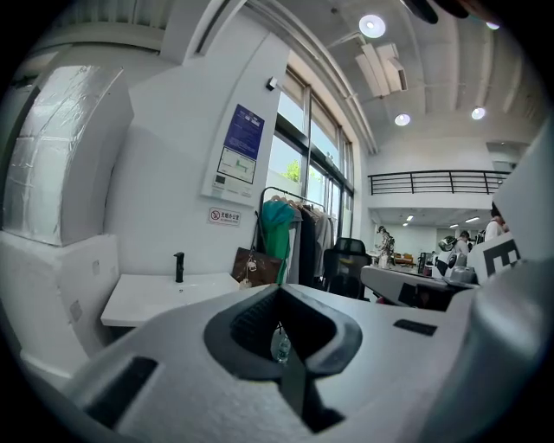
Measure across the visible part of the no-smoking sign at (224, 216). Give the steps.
True size ≈ 23.2 cm
Endpoints: (209, 214), (240, 219)
Size in the image = √((240 − 209)² + (219 − 214)²) = 31 px
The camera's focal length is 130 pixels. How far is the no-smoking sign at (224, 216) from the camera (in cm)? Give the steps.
Distance from the camera = focal length × true size / size in the image = 130 × 23.2 / 31 = 97.3 cm
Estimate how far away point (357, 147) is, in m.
3.695
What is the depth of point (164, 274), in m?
0.636
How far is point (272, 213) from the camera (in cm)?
110.4
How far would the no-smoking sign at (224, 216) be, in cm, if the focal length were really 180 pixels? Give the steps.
Distance from the camera = focal length × true size / size in the image = 180 × 23.2 / 31 = 134.7 cm
